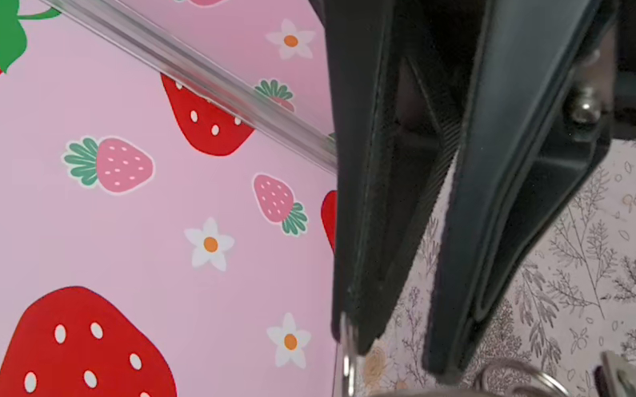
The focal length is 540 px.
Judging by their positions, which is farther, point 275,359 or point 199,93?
point 199,93

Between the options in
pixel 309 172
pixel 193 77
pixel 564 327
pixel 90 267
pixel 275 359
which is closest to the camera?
pixel 564 327

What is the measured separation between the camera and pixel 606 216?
44.5 centimetres

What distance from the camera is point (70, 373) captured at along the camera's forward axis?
0.526m

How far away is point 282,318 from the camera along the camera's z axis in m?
0.684

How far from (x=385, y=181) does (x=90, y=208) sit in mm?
541

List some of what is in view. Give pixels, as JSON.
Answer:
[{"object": "thin ring", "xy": [349, 387]}]

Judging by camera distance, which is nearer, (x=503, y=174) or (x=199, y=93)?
(x=503, y=174)

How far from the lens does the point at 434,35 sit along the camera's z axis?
5.27 inches

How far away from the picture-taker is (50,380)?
0.514 metres

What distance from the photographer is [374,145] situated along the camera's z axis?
112mm

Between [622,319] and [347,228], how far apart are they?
375mm

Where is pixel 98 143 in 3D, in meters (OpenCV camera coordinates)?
(-0.247, -0.061, 0.624)

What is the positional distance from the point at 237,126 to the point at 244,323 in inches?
10.03

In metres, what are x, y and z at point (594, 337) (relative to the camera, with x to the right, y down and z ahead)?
(0.216, 0.100, 0.415)

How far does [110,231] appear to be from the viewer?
0.596 metres

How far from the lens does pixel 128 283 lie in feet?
1.929

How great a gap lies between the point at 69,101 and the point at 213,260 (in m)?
0.235
